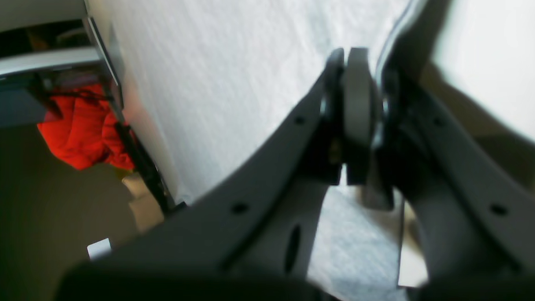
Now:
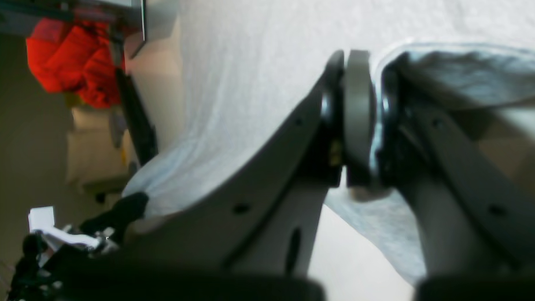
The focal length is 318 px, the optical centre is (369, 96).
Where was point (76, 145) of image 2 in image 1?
[139, 210]
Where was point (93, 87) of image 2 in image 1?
[118, 151]
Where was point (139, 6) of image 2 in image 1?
[102, 56]
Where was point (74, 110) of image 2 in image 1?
[125, 181]
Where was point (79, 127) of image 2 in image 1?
[136, 195]
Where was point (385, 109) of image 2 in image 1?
moved
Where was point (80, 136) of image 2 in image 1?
[139, 202]
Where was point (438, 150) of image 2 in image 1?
on the gripper
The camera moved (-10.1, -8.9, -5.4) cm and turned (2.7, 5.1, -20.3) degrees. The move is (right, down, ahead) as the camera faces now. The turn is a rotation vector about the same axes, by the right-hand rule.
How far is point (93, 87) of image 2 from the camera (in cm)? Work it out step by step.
Match in image 1: (118, 151)
Lens distortion: small
Corrected for the turn = (118, 151) rotated by (-2.7, -5.1, 20.3) degrees = (61, 68)
Parallax in x = 61 - 93 = -32 px
Pixels from centre = 61 - 369 = -308 px
Depth = (focal length · move right - pixels from centre · move ahead) / parallax = (318 · (-10.1) - (-308) · (-5.4)) / (-32) = (-3211.8 - 1663.2) / (-32) = -4875 / (-32) = 152.3 cm
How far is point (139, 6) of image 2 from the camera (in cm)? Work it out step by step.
Match in image 1: (102, 56)
Lens distortion: small
Corrected for the turn = (102, 56) rotated by (-2.7, -5.1, 20.3) degrees = (85, -33)
Parallax in x = 85 - 139 = -54 px
Pixels from centre = 85 - 369 = -284 px
Depth = (focal length · move right - pixels from centre · move ahead) / parallax = (318 · (-10.1) - (-284) · (-5.4)) / (-54) = (-3211.8 - 1533.6) / (-54) = -4745.4 / (-54) = 87.9 cm
